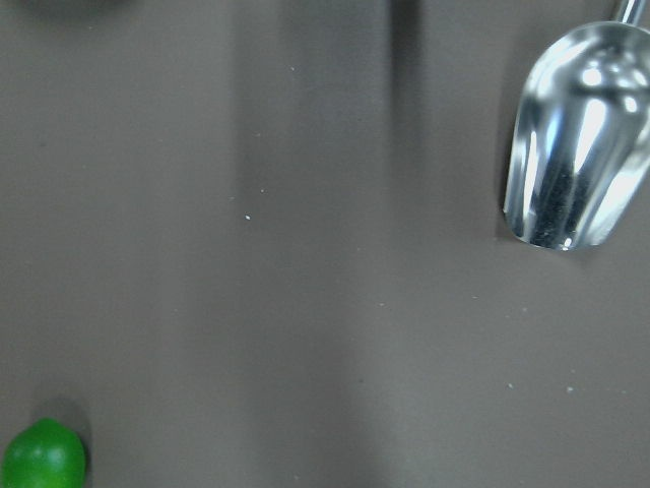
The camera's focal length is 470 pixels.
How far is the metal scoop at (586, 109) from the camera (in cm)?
30.8
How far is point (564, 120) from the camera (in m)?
0.315
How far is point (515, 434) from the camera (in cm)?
33.6
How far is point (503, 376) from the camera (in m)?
0.338
